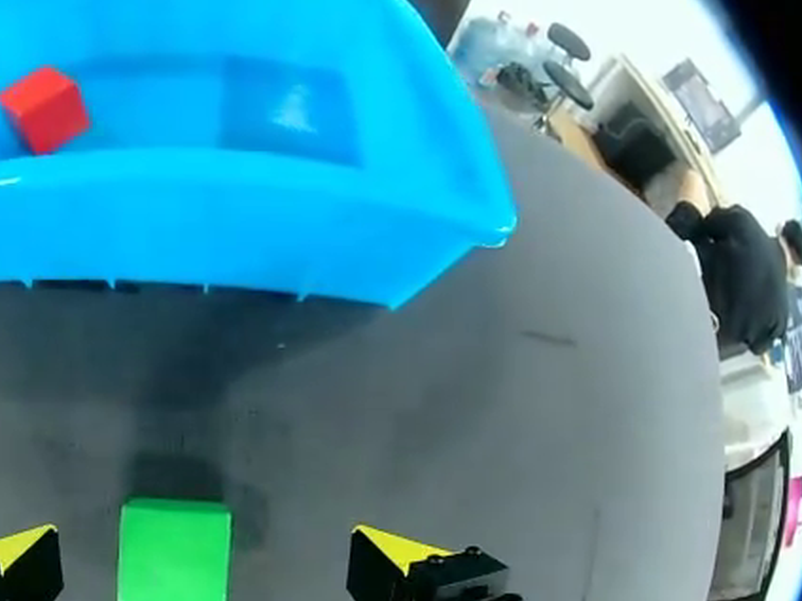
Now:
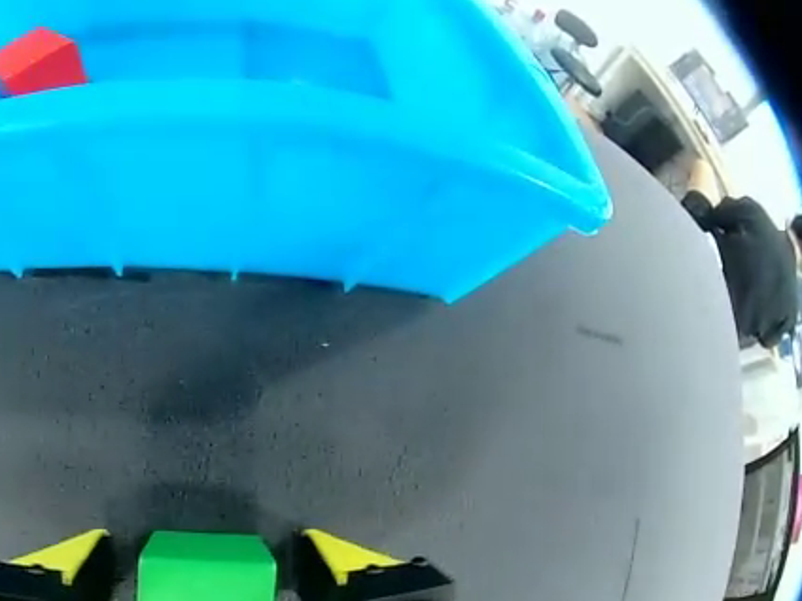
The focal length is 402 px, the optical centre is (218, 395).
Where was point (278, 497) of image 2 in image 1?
[241, 471]
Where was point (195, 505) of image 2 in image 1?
[171, 479]
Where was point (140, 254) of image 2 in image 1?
[130, 271]
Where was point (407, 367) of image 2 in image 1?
[355, 365]
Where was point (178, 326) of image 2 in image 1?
[159, 330]
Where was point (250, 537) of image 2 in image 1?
[216, 506]
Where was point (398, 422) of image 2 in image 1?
[345, 412]
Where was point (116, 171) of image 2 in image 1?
[110, 208]
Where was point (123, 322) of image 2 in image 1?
[114, 326]
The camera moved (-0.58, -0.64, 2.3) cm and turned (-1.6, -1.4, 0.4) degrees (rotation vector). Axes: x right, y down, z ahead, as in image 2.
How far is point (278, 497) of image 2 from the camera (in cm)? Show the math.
Match in image 1: (241, 471)
Lens distortion: small
Corrected for the turn = (241, 471) rotated by (1.6, 1.4, -0.4) degrees = (251, 459)
Shift in y = 459 - 497 = -38 px
Pixels from centre = 459 - 395 = 64 px
Depth = (focal length * move down - pixels from centre * move ahead) / shift = (402 * (-0.64) - 64 * 2.3) / (-38) = (-257.28 - 147.2) / (-38) = -404.48 / (-38) = 10.6 cm
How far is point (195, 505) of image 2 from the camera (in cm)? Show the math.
Match in image 1: (171, 479)
Lens distortion: small
Corrected for the turn = (171, 479) rotated by (1.6, 1.4, -0.4) degrees = (182, 467)
Shift in y = 467 - 505 = -38 px
Pixels from centre = 467 - 395 = 72 px
Depth = (focal length * move down - pixels from centre * move ahead) / shift = (402 * (-0.64) - 72 * 2.3) / (-38) = (-257.28 - 165.6) / (-38) = -422.88 / (-38) = 11.1 cm
